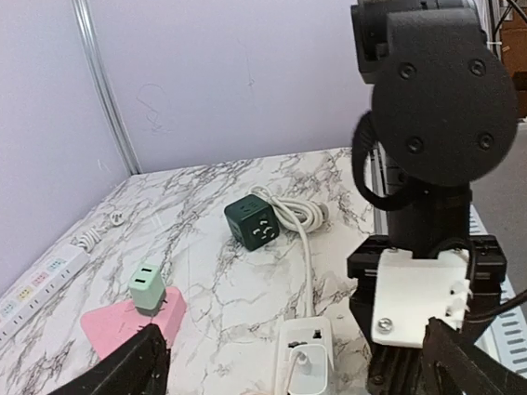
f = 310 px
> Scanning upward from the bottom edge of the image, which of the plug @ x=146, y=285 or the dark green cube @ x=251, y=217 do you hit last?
the dark green cube
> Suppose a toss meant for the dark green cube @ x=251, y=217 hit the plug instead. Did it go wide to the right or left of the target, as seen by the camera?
left
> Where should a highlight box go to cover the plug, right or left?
left
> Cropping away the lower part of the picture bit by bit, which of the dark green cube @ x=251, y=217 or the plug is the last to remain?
the dark green cube
